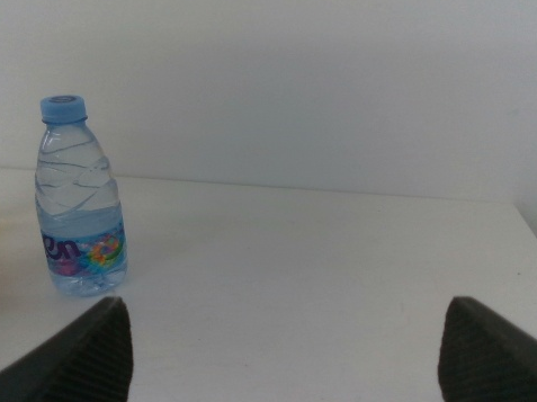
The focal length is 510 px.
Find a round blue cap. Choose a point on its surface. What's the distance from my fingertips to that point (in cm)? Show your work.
Where the fingertips would meet: at (284, 339), depth ≈ 11.9 cm
Round blue cap: at (61, 107), depth ≈ 38.1 cm
Forward = object depth - fingertip depth = 38.1 - 11.9 = 26.2 cm
Right of the fingertips ≈ -15.0 cm
Down from the fingertips ≈ -10.2 cm
Total distance = sqrt(forward^2 + right^2 + down^2) = sqrt(26.2^2 + (-15.0)^2 + (-10.2)^2) = 31.9 cm
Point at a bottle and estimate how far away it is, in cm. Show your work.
Position in the image: (78, 206)
Edges: (56, 95), (95, 293)
Size in pixels = sqrt((95 - 56)^2 + (293 - 95)^2) = 202 px
Physical size ≈ 16.7 cm
Distance from the camera = focal length * physical size / size in pixels = 510 * 16.7 / 202 = 42.2 cm
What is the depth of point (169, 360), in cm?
37.1
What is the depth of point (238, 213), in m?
0.59
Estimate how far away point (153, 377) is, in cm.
35.7
